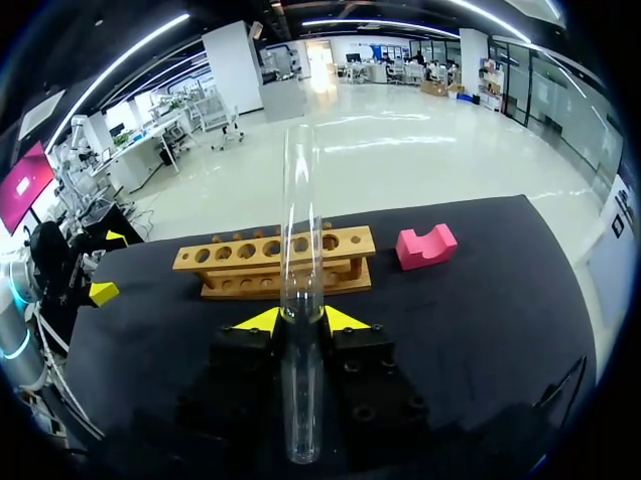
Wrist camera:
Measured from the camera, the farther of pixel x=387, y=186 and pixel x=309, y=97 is pixel x=309, y=97.
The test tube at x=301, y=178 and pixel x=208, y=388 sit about 0.1 m from each other.
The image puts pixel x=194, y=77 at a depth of 3.7 m.
